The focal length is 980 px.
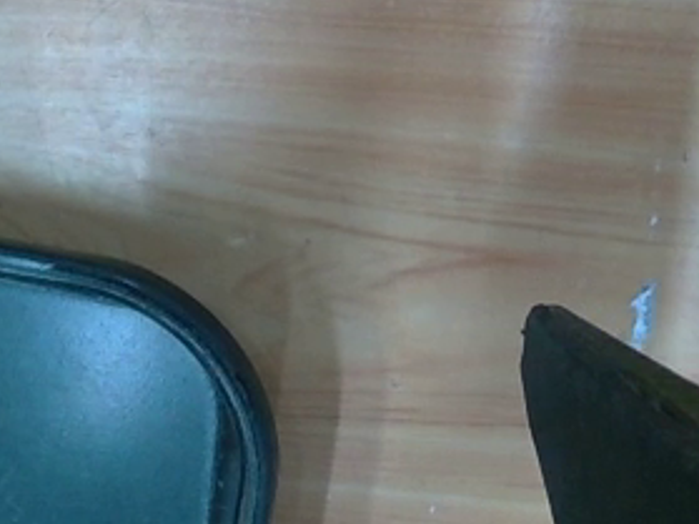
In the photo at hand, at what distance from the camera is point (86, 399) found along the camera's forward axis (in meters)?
0.205

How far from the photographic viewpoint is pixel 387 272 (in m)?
0.190

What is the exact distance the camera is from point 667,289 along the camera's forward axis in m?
0.185

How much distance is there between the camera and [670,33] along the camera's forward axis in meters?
0.171

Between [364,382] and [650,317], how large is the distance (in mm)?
56

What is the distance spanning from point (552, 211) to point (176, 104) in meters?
0.074

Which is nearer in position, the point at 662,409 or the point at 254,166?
the point at 662,409

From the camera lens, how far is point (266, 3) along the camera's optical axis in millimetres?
178

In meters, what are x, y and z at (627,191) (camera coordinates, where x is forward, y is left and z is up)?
(0.180, -0.050, 0.013)

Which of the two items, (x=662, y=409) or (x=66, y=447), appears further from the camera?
(x=66, y=447)

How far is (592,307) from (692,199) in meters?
0.027

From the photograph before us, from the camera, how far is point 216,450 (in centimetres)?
20.4

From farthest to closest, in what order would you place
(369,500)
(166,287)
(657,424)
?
(369,500)
(166,287)
(657,424)

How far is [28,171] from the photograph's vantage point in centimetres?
19.3

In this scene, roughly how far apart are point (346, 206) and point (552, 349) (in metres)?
0.061

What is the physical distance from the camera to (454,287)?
0.190 meters

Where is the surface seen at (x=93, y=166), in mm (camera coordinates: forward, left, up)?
(191, 51, 19)

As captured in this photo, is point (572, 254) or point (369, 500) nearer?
point (572, 254)

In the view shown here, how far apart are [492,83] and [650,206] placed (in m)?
0.036

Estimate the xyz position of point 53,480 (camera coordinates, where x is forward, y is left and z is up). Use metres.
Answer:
(0.212, 0.065, -0.048)

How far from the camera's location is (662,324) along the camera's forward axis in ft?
0.613

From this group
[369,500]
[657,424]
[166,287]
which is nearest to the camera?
[657,424]
